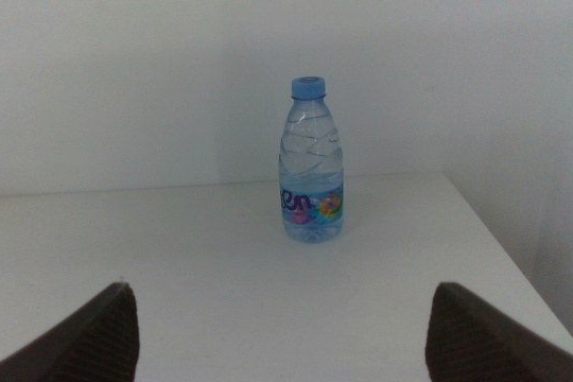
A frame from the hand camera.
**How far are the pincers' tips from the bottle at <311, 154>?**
35.3 centimeters

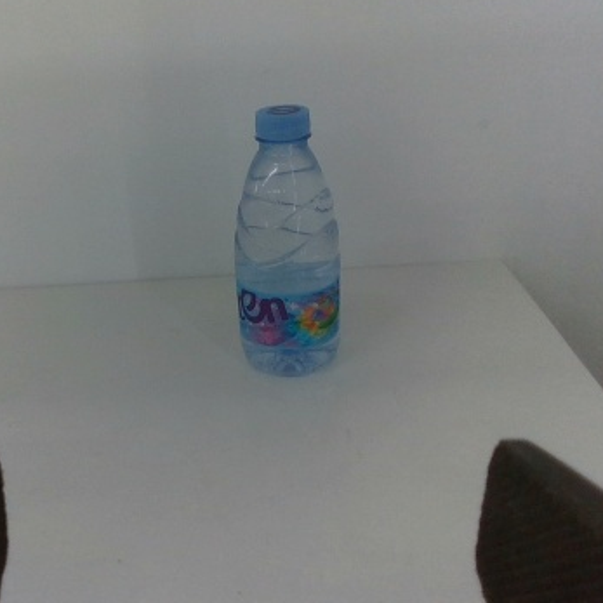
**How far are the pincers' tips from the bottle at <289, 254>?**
35.6 centimeters

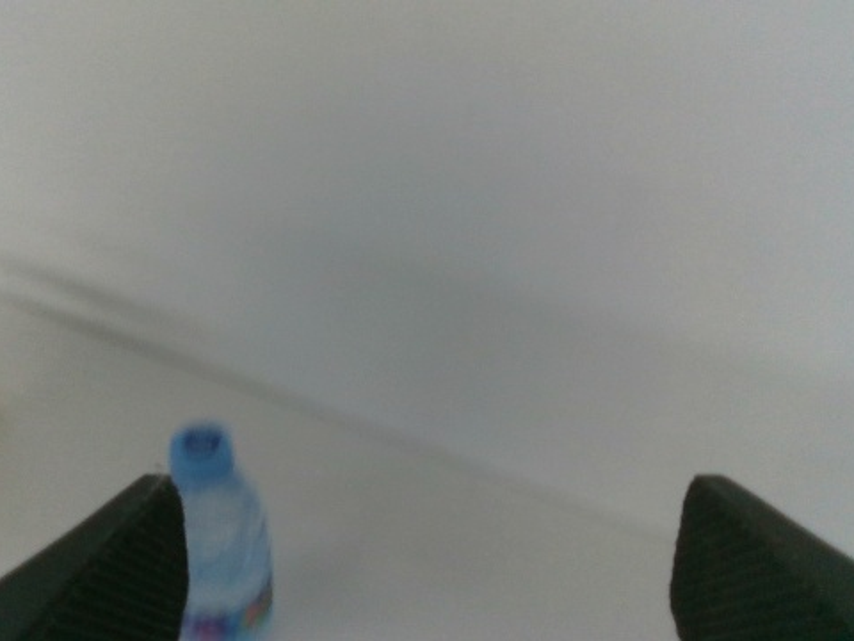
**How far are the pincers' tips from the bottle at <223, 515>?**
32.3 centimeters

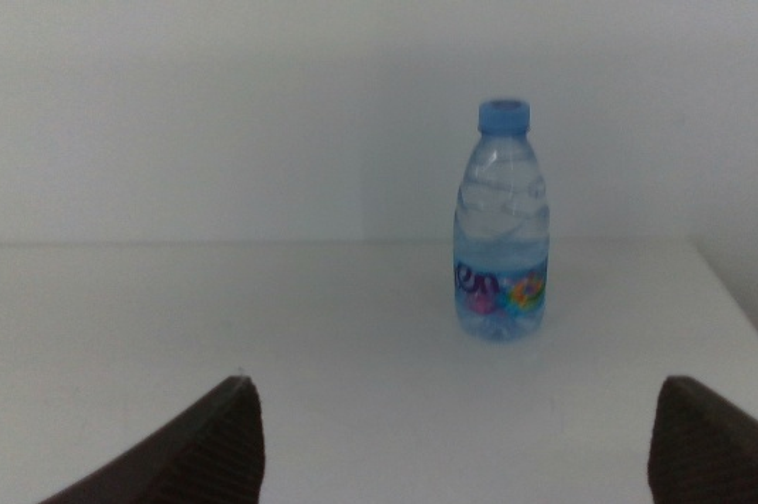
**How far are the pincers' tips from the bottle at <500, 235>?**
30.6 centimeters

